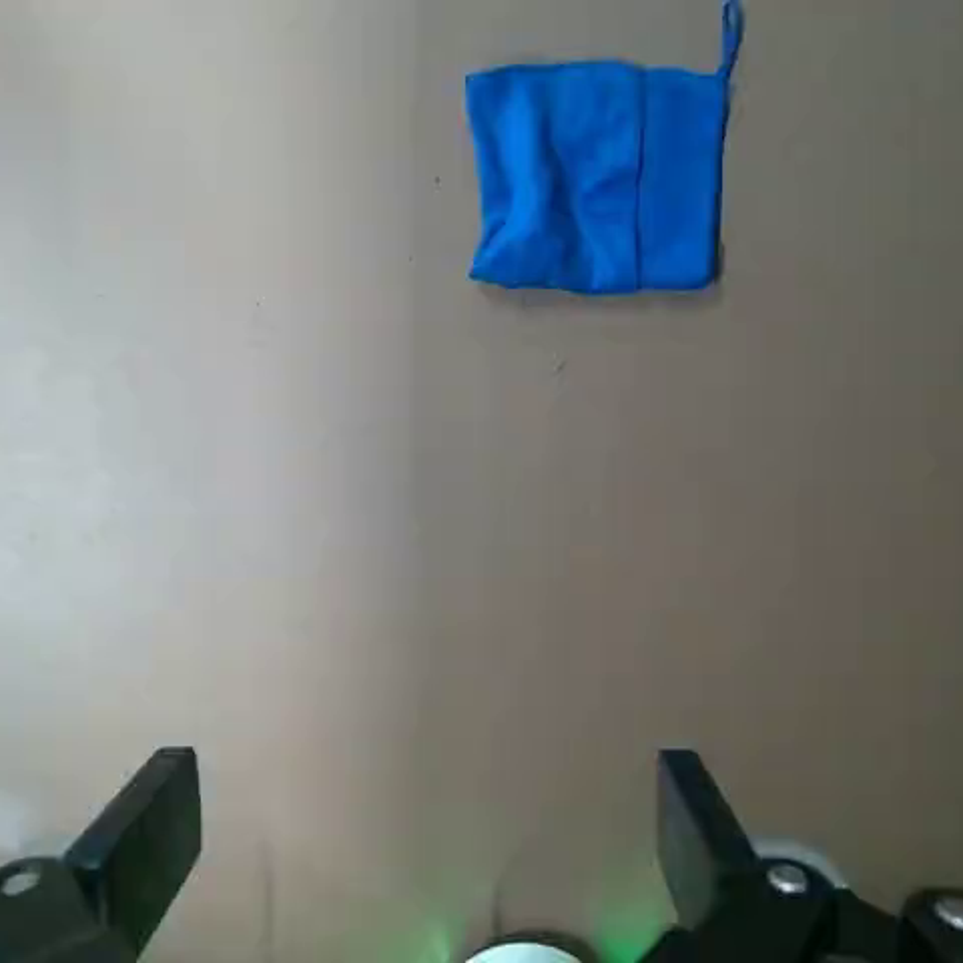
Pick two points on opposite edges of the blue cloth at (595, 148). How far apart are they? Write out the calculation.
Real size ≈ 16.7 cm
Edges: (475, 151), (720, 146)
Apparent size = √((720 - 475)² + (151 - 146)²) = 245 px
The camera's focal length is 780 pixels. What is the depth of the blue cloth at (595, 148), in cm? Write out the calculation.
Depth = focal length · real size / apparent size = 780 · 16.7 / 245 = 53.2 cm
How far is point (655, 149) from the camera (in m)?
0.525
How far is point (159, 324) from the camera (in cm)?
56.8
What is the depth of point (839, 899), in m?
0.093
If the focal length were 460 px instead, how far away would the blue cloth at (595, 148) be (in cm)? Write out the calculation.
Depth = focal length · real size / apparent size = 460 · 16.7 / 245 = 31.4 cm
